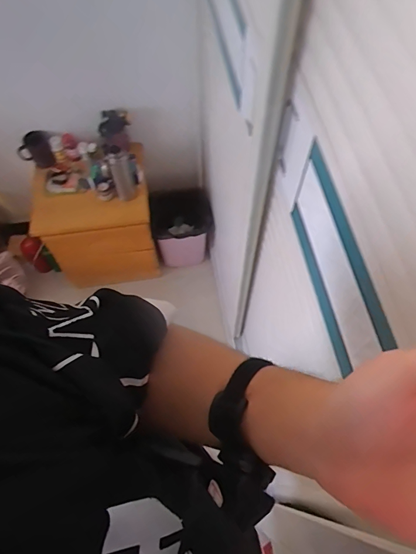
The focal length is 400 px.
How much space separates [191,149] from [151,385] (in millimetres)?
1362

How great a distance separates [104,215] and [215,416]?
3.914ft

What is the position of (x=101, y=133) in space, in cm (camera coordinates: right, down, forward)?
(-38.1, -51.3, 141.2)

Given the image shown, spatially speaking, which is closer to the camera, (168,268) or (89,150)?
(89,150)

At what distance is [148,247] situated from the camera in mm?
1585

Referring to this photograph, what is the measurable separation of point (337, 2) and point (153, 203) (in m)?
1.250

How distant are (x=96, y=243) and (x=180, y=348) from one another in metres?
1.218

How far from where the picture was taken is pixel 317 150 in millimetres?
540

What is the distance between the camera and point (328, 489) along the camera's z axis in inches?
9.99

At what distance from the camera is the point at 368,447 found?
225 mm

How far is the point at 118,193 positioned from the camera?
1402 millimetres

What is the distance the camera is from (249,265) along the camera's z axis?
1045 millimetres

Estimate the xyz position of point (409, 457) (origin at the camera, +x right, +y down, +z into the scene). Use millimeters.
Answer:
(113, 101, 222)

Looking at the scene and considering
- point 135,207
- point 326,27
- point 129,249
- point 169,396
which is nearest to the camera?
point 169,396

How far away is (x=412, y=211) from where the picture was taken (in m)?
0.357

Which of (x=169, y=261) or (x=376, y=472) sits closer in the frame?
(x=376, y=472)

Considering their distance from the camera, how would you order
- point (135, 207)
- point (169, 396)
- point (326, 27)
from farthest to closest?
point (135, 207)
point (326, 27)
point (169, 396)

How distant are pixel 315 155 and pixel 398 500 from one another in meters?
0.442

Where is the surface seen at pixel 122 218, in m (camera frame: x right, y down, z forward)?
(-0.302, -0.207, 1.392)

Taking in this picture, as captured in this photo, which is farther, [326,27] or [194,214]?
[194,214]

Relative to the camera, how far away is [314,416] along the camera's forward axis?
0.831 ft

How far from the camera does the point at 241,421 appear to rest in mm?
298

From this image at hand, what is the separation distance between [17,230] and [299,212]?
1576mm
